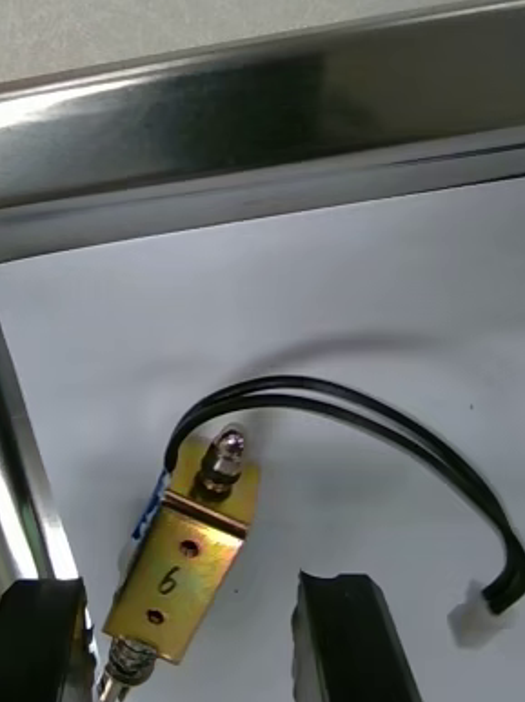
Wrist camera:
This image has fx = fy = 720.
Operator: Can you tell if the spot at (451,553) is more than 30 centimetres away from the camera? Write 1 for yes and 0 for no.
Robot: 0
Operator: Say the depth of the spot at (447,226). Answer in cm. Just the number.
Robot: 10.4
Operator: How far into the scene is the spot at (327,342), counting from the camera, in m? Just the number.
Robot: 0.110
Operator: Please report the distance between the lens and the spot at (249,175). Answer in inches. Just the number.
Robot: 2.8
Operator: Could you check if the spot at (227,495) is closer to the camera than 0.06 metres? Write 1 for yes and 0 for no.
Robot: 0
